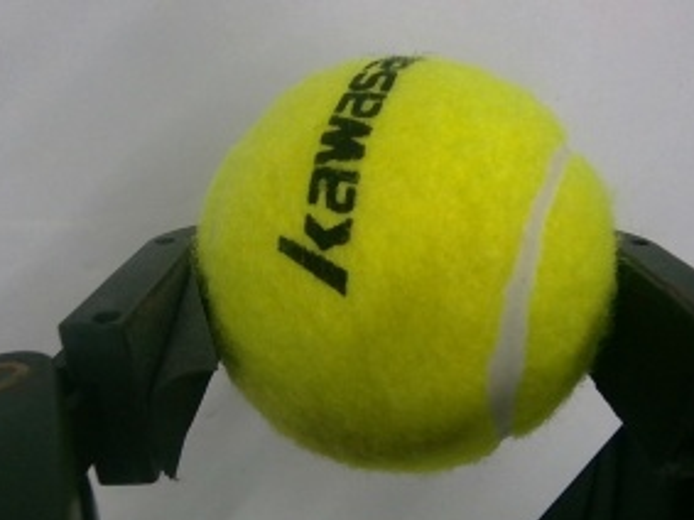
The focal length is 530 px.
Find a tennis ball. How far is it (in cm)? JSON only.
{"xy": [405, 231], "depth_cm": 7.0}
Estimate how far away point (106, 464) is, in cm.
7.8
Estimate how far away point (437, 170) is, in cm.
7.1
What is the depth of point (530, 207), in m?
0.072
